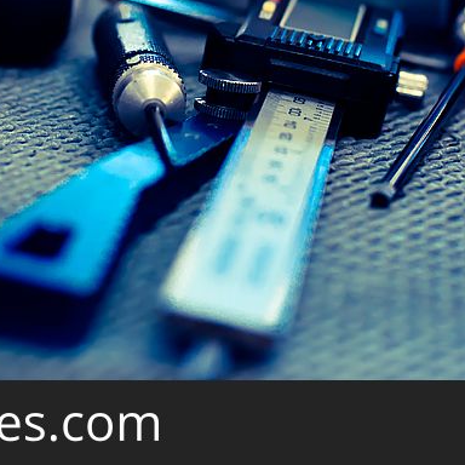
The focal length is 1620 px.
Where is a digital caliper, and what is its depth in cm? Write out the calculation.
Location: (277, 154)
Edge pixels: (212, 336), (336, 1)
Size in the image = sqrt((336 - 212)^2 + (336 - 1)^2) = 357 px
True size: about 6.7 cm
Depth = focal length * true size / size in the image = 1620 * 6.7 / 357 = 30.4 cm
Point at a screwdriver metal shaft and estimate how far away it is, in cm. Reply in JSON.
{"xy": [422, 138], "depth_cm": 31.6}
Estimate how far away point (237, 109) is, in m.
0.317
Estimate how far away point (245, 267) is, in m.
0.257
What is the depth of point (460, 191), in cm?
30.5
